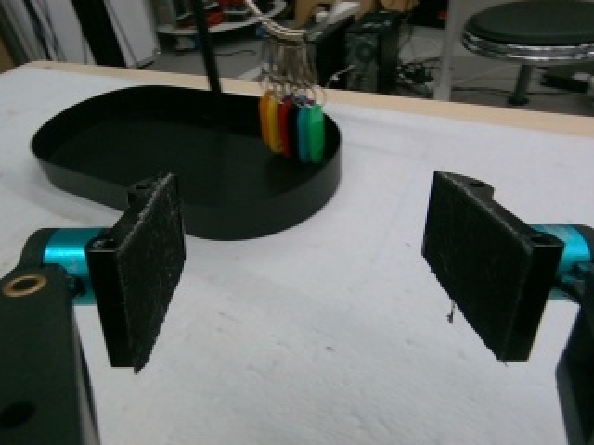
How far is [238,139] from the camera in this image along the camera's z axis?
0.374 m

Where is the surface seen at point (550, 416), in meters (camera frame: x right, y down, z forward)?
(0.105, 0.081, 0.173)

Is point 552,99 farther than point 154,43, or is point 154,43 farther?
point 154,43

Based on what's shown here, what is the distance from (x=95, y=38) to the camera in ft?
4.314

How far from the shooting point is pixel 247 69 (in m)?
2.301

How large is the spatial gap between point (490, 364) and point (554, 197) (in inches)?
5.70

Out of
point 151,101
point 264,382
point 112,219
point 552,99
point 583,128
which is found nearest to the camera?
point 264,382

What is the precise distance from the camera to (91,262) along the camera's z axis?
0.069m

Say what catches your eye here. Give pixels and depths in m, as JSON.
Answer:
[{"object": "coloured key tags", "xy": [294, 125], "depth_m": 0.305}]

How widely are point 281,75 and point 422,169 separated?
12.9 centimetres

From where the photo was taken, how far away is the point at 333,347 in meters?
0.205

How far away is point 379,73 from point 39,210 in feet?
5.227

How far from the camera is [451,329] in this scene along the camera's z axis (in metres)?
0.208

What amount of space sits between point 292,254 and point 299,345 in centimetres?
6.6

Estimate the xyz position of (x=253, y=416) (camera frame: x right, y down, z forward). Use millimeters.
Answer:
(-20, 88, 181)

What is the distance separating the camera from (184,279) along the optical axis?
0.249 meters

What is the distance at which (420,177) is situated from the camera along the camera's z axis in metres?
0.309

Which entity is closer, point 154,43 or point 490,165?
point 490,165
